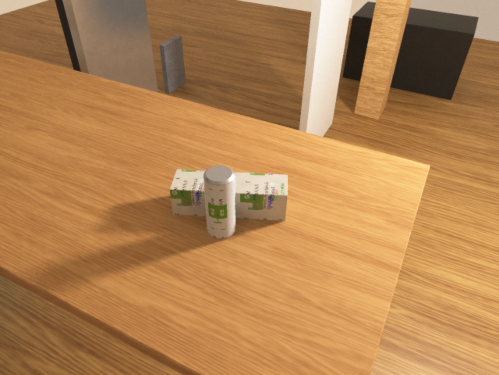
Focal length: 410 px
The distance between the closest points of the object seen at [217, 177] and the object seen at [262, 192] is 0.7 cm.
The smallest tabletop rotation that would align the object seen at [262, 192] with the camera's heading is 87 degrees.
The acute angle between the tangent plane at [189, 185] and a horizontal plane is 0 degrees.
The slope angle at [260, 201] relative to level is 90 degrees.
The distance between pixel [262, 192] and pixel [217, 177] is 11.5 cm.
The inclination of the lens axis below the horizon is 39 degrees.
